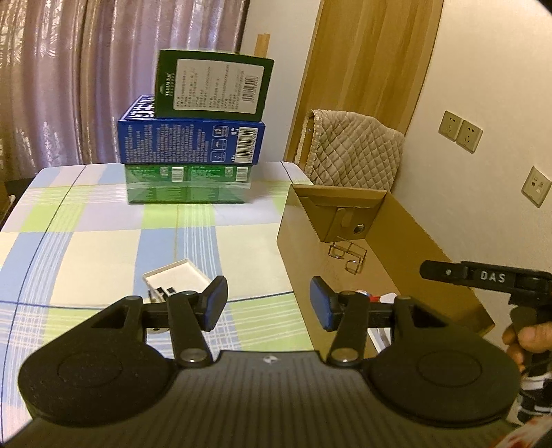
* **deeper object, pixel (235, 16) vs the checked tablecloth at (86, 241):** pixel (235, 16)
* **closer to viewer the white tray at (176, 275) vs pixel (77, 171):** the white tray at (176, 275)
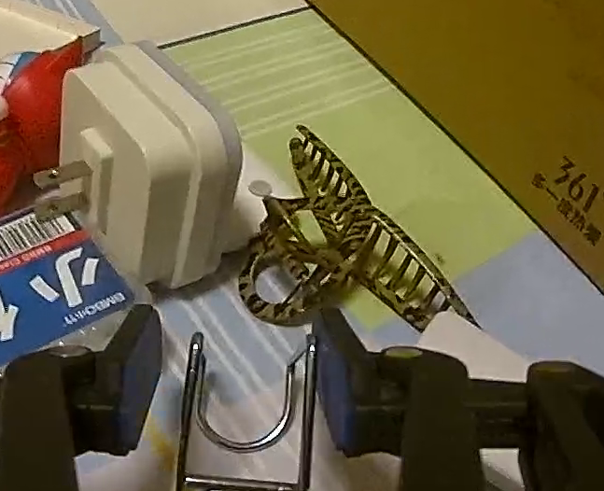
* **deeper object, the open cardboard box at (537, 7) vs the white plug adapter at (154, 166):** the open cardboard box
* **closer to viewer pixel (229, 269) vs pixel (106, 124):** pixel (106, 124)
